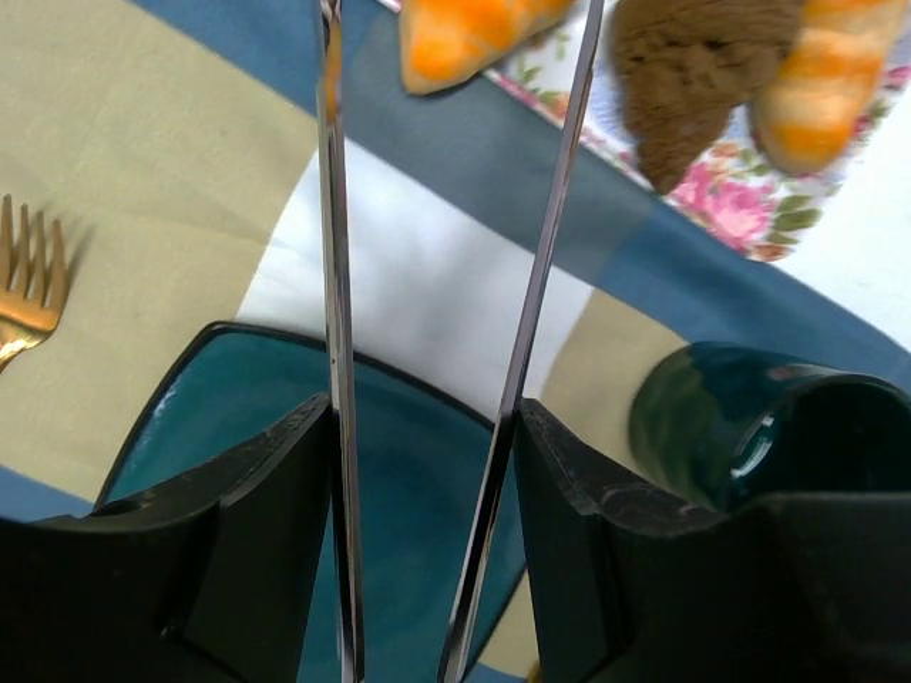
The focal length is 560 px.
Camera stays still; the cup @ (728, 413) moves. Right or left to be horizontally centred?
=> left
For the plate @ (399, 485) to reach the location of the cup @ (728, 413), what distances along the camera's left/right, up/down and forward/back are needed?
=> 0.129 meters right, 0.038 meters up, 0.043 meters back
